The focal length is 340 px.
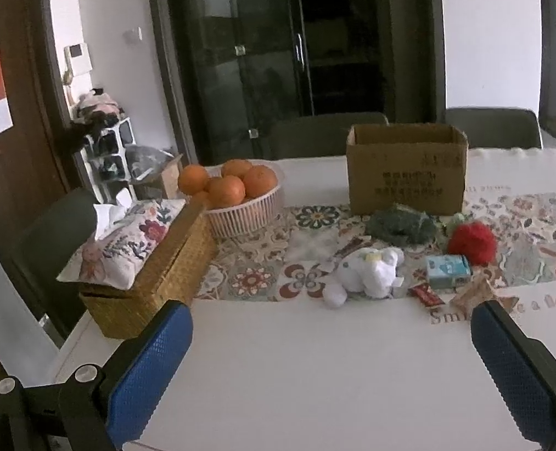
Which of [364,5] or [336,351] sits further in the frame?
[364,5]

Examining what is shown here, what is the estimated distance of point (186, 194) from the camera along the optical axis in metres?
0.768

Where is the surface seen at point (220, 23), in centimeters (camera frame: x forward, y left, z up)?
(167.0, 36.8, 113.8)

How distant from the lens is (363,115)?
37.74 inches

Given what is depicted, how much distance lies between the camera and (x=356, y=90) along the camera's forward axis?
1844 millimetres

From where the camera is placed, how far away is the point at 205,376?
42.1cm

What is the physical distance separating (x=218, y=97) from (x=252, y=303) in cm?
168.9

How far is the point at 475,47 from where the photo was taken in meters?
1.353

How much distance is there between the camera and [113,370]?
78 millimetres

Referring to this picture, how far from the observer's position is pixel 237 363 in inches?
16.98

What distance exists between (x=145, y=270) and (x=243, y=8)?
1688 mm

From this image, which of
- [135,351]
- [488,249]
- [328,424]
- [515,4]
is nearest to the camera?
[135,351]

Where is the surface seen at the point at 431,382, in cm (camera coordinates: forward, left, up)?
(34.3, -17.5, -19.3)

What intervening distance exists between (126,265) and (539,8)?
2.098m

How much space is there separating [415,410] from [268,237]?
44.1 centimetres

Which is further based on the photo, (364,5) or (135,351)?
(364,5)

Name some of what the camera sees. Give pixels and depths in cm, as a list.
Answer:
- open cardboard box (407, 168): 59.9 cm
- wicker tissue box (155, 262): 49.7 cm
- white plush toy (369, 276): 45.5 cm
- red fluffy ball (471, 240): 47.1 cm

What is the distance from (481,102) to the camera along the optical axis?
1502 millimetres
